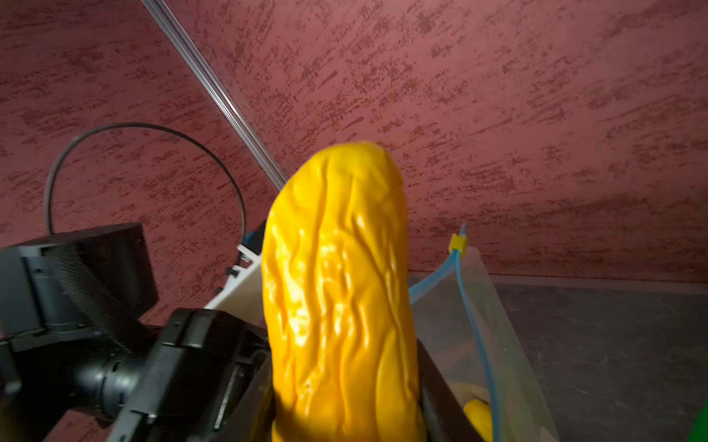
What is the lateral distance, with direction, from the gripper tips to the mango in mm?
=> 4 left
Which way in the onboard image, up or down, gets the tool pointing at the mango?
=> up
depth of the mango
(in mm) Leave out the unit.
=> 70
